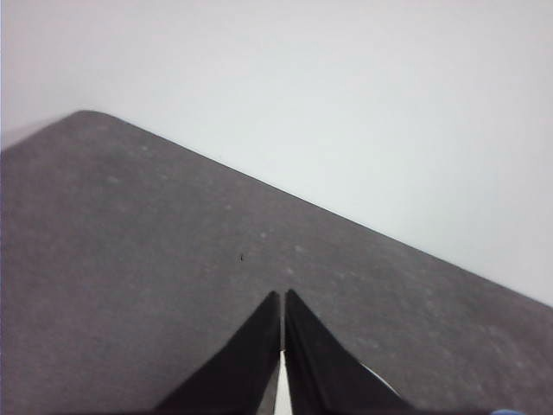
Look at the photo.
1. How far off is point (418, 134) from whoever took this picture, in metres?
0.762 m
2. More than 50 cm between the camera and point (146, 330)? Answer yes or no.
No
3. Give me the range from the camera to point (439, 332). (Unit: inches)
25.2 in
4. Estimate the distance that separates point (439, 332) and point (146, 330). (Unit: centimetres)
46.9 cm
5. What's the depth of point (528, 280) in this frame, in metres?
0.935 m
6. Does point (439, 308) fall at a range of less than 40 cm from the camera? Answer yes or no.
No
